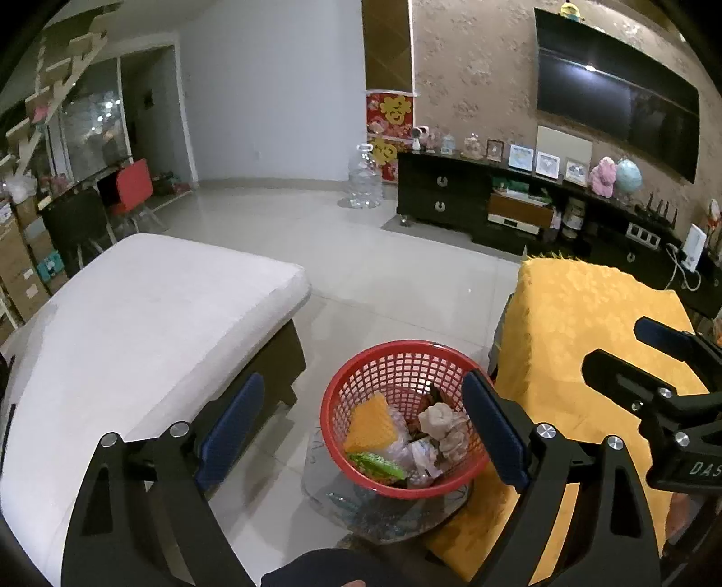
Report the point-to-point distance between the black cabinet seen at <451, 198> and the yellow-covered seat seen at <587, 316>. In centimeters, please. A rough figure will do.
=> around 109 cm
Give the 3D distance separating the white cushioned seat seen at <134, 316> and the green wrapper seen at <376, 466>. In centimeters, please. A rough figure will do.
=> around 47 cm
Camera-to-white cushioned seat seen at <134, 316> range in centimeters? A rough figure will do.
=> around 38 cm
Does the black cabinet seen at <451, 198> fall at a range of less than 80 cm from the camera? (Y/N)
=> N
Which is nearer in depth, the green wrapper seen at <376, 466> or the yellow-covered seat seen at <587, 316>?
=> the green wrapper
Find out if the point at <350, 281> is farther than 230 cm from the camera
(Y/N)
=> N
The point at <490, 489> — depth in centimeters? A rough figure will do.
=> around 26 cm
